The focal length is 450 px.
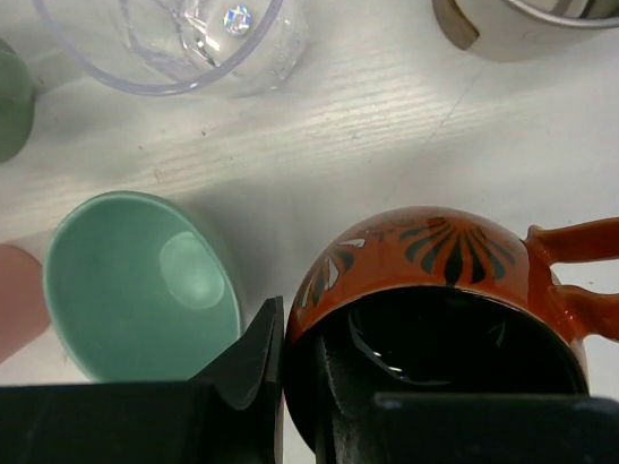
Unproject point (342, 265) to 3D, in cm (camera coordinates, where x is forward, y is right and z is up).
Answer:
(11.1, 0.8, -0.8)

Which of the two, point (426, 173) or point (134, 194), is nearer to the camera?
point (134, 194)

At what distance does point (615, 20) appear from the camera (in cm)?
12.9

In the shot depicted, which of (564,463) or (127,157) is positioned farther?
(127,157)

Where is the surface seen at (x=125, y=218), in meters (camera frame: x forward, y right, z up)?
(0.197, -0.082, 0.006)

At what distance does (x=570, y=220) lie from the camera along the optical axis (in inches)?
8.28

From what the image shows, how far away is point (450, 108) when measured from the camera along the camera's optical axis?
0.690 feet

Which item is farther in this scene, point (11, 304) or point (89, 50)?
point (11, 304)

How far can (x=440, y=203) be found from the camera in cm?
21.7

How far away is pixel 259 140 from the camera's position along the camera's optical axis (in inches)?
8.81

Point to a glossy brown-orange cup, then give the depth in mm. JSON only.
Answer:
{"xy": [429, 288], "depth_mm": 97}

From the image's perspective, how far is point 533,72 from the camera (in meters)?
0.204

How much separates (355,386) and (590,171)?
0.185 metres

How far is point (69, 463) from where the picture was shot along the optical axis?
3.0cm

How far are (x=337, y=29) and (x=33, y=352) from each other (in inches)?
9.98

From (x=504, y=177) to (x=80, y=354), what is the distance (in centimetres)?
20.9

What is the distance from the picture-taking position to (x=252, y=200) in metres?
0.229

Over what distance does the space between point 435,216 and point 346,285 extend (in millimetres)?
33
